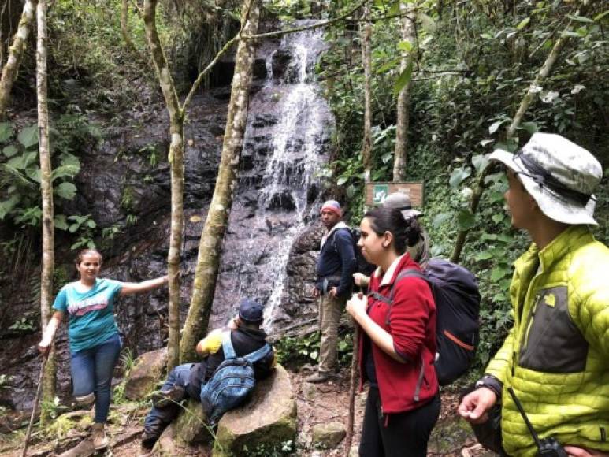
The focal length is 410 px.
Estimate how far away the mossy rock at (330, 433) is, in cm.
394.1
